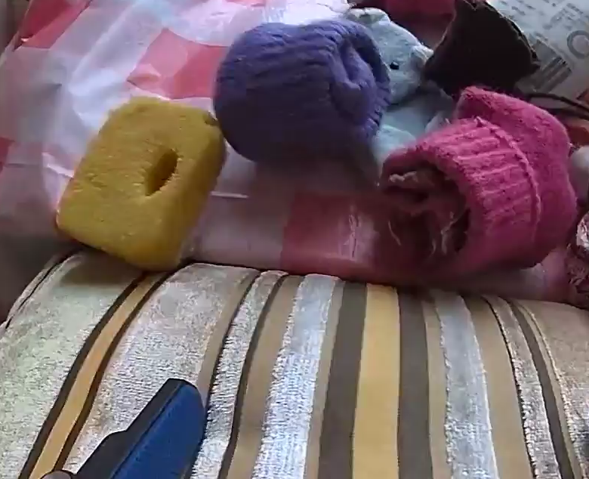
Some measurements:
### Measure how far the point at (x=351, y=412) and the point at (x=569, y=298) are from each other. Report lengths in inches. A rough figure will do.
5 inches.

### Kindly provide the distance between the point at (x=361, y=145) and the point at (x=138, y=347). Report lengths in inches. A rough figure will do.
5 inches.

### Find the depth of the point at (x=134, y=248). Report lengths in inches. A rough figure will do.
7 inches.

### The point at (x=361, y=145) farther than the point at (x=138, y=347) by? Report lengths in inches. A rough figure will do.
2 inches.

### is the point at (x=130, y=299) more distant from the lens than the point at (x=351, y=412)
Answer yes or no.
Yes.

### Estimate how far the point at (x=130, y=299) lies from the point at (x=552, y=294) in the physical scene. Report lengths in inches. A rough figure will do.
7 inches.

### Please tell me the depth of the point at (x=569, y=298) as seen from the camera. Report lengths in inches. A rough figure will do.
7 inches.

